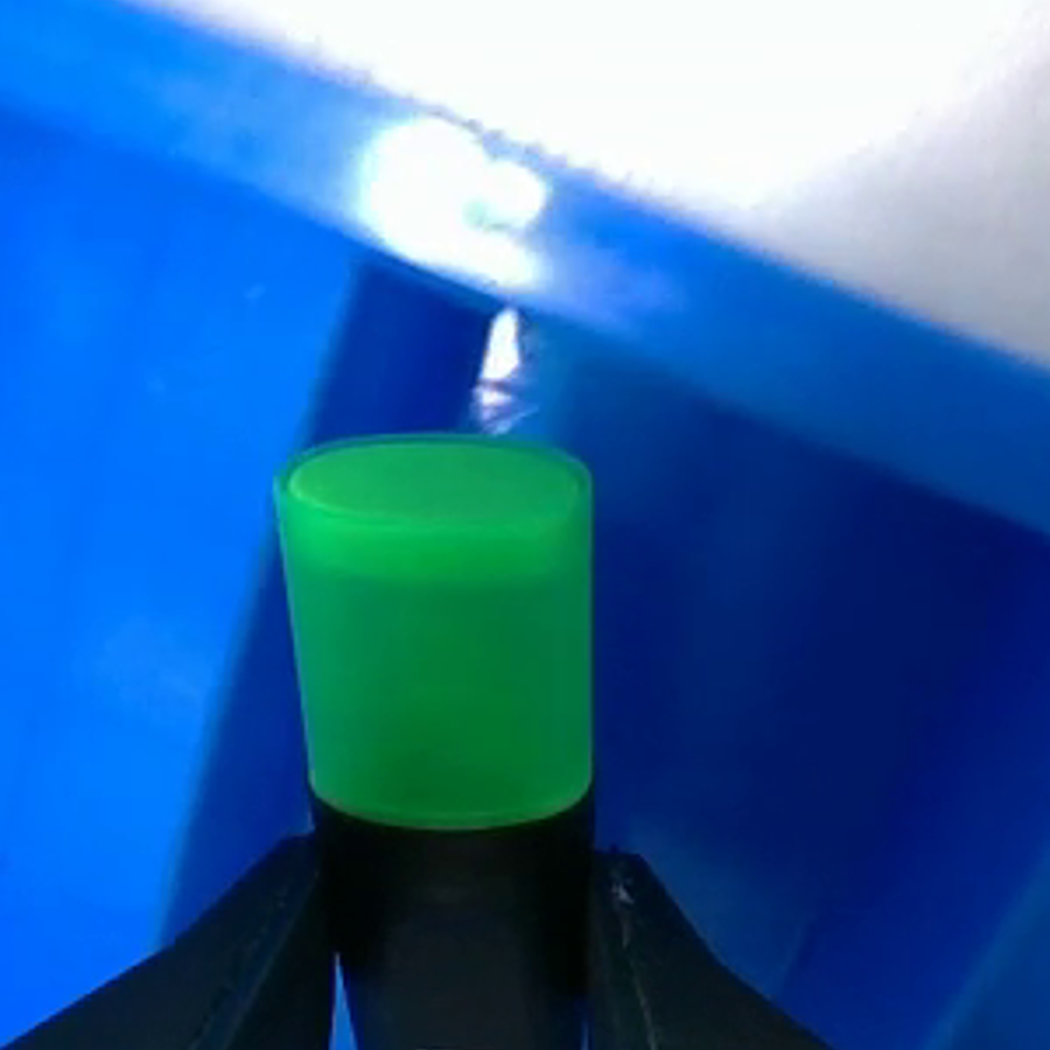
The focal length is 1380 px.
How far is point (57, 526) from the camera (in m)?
0.199
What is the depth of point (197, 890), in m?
0.203
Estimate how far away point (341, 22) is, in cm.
17.2
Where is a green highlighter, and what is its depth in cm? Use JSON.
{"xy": [435, 547], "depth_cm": 11.1}
